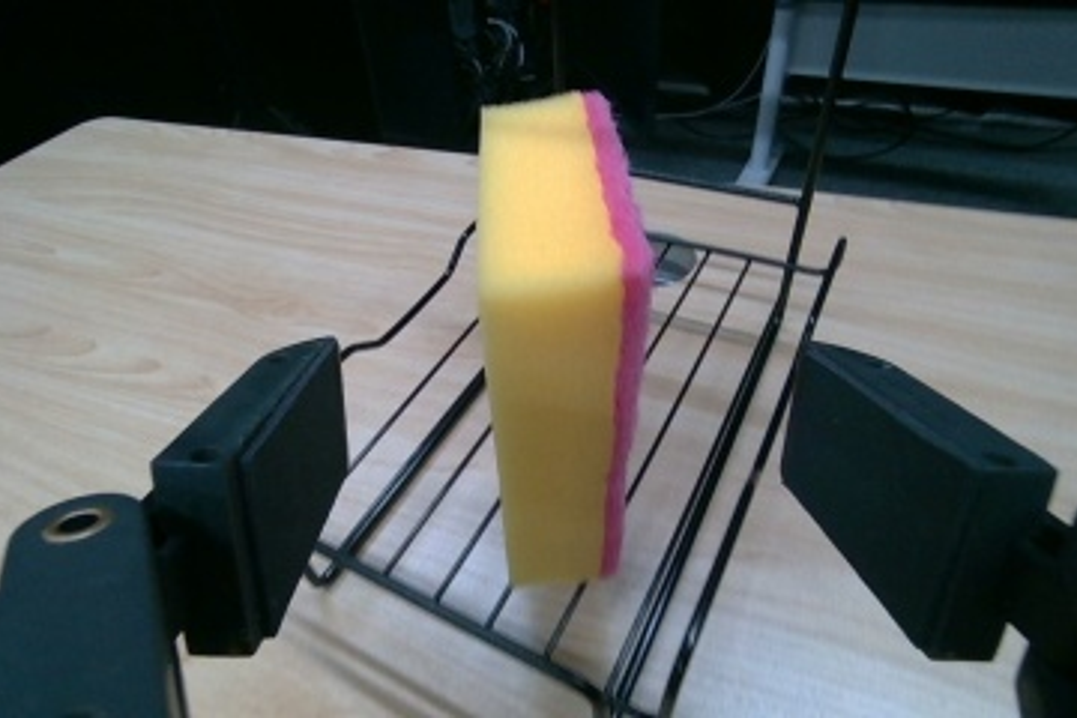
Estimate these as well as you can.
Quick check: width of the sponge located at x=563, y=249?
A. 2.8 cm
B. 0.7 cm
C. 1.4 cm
A. 2.8 cm
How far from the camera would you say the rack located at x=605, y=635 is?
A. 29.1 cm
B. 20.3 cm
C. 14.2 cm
B. 20.3 cm
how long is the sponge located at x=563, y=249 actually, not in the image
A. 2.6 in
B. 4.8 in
B. 4.8 in
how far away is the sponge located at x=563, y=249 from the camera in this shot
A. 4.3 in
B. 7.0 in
A. 4.3 in
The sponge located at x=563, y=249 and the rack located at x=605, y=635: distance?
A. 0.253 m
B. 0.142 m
B. 0.142 m
